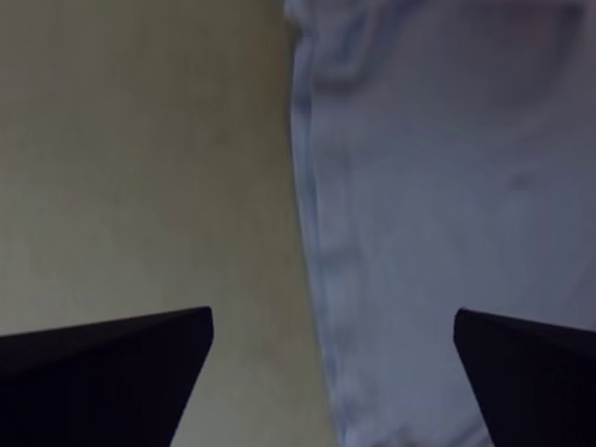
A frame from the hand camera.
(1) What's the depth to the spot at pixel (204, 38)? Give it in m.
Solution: roughly 0.218 m
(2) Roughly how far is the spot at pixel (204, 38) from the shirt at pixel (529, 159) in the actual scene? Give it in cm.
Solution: roughly 20.4 cm
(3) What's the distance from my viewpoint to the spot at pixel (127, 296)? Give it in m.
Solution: roughly 0.217 m
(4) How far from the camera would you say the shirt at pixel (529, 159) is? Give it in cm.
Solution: roughly 21.9 cm
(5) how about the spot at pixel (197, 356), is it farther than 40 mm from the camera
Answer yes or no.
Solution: yes
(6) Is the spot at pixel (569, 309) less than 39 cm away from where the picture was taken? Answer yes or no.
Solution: yes
